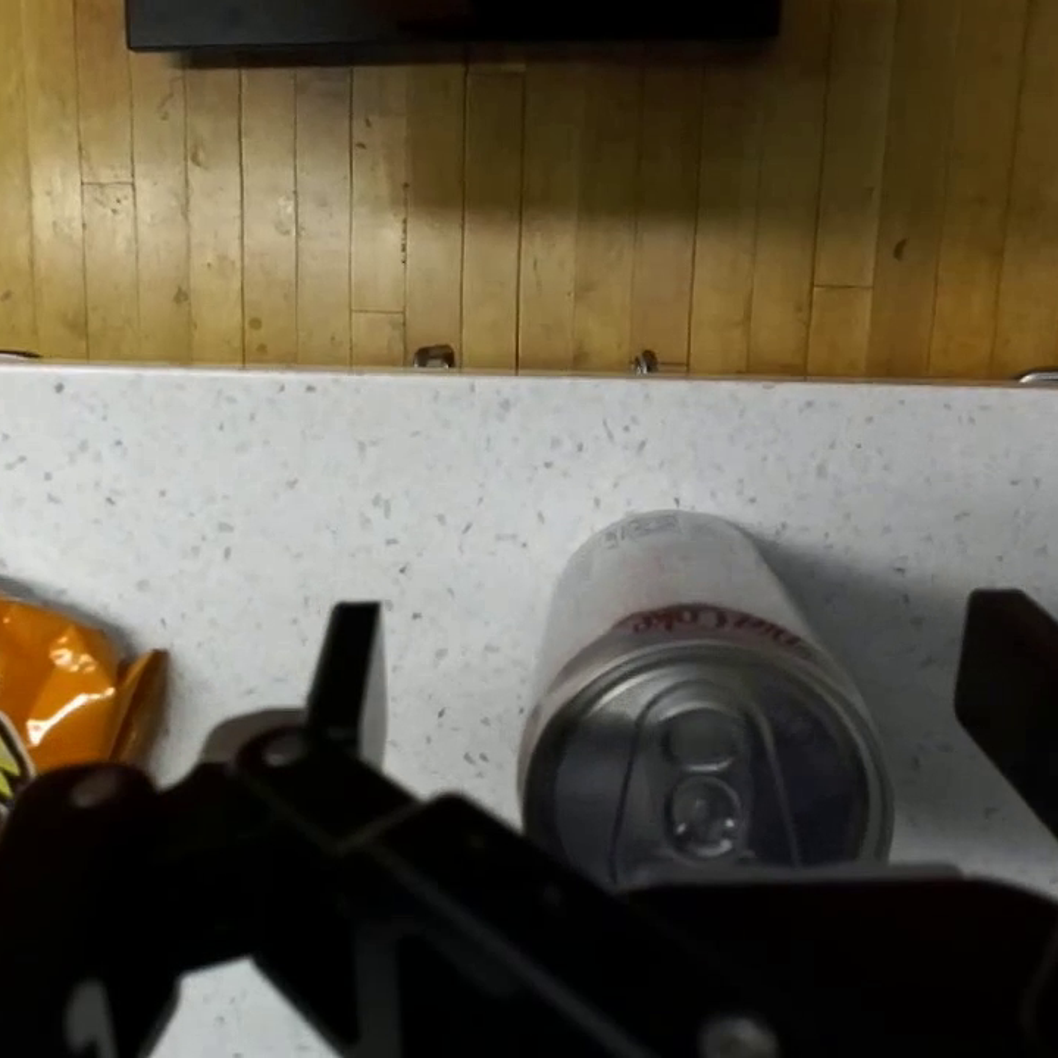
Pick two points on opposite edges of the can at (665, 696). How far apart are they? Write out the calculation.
Real span ≈ 4.7 cm
Edges: (533, 711), (847, 676)
Span in the image = √((847 - 533)² + (711 - 676)²) = 316 px
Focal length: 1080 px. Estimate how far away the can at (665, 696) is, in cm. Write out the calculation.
Distance = focal length × real span / span in the image = 1080 × 4.7 / 316 = 16.1 cm
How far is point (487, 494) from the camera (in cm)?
26.3
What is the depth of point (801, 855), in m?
0.16
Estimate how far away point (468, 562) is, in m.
0.27
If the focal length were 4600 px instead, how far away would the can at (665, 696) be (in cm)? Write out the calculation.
Distance = focal length × real span / span in the image = 4600 × 4.7 / 316 = 68.4 cm
